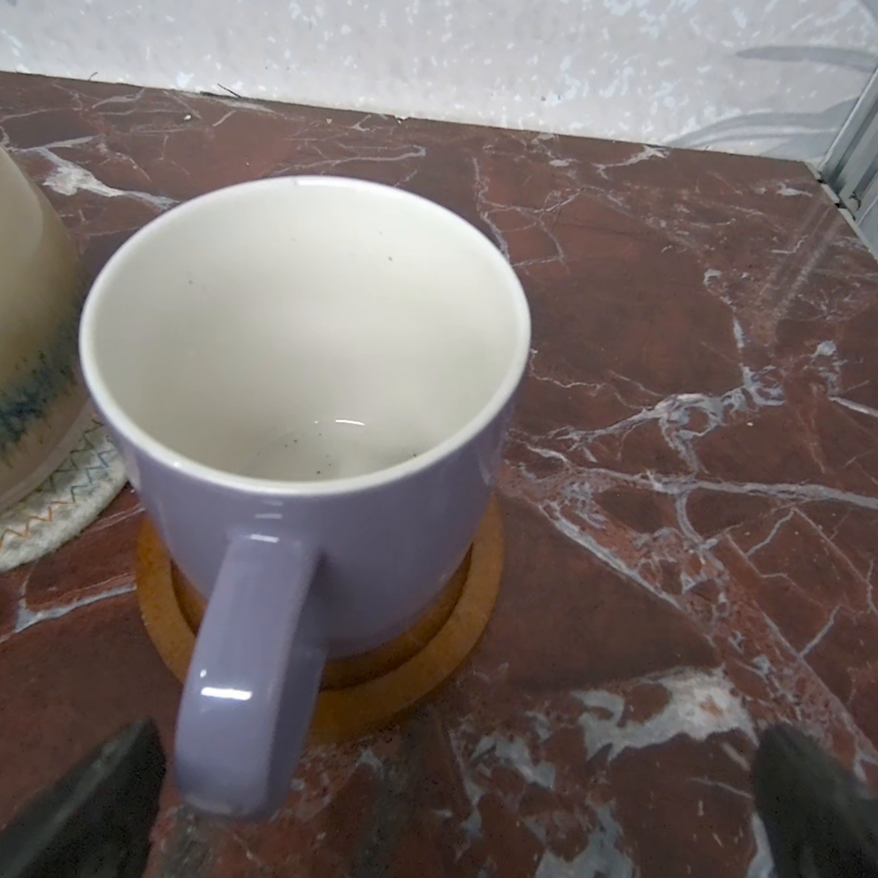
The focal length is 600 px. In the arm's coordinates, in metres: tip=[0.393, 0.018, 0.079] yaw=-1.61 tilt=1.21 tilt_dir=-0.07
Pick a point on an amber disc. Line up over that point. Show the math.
Amber disc: pixel (430, 656)
Spot straight below the gripper: (411, 840)
Offset right in the picture ≈ 0.004 m
Offset up in the picture ≈ 0.038 m
Picture right, in the arm's axes = (cos(yaw), sin(yaw)) = (cos(-1.61), sin(-1.61)) = (-0.039, -0.999)
Picture up, in the arm's axes = (-sin(yaw), cos(yaw)) = (0.999, -0.039)
Move = offset right × picture right + offset up × picture up = 0.004 × (-0.039, -0.999) + 0.038 × (0.999, -0.039) = (0.038, -0.005) m
New position = tip + move = (0.393, 0.018) + (0.038, -0.005) = (0.431, 0.013) m
Distance to move = √(0.038² + (-0.005)²) = 0.038 m
Lined up before moving (within 0.02 m)? 0.038 ≥ 0.02, so no
